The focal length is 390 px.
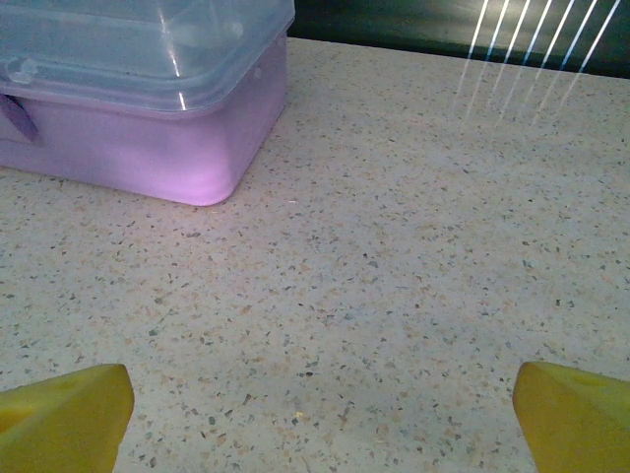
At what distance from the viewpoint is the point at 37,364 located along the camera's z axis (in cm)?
16.6

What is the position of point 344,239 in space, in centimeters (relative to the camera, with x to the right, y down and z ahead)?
(1.6, 0.0, 21.8)

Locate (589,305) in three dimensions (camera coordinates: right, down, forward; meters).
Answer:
(0.138, 0.033, 0.193)

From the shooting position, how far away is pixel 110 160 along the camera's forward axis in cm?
21.3

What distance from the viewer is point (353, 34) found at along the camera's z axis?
1.339 ft

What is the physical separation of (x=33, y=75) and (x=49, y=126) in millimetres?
32

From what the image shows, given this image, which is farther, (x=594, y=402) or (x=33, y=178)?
(x=33, y=178)

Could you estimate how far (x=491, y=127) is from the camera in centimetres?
29.9

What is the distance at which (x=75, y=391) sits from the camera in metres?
0.075

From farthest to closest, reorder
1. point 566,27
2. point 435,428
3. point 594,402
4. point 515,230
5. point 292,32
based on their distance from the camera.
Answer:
point 292,32
point 566,27
point 515,230
point 435,428
point 594,402

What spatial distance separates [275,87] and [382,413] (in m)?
0.217

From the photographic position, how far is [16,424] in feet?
0.210

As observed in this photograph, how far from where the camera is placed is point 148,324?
180 millimetres

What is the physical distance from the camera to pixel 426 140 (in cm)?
28.5

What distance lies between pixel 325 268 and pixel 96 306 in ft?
0.374

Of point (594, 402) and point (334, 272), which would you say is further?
point (334, 272)

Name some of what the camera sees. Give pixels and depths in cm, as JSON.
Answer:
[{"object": "case", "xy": [138, 108], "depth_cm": 17.6}]

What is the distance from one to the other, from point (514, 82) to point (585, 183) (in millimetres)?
141
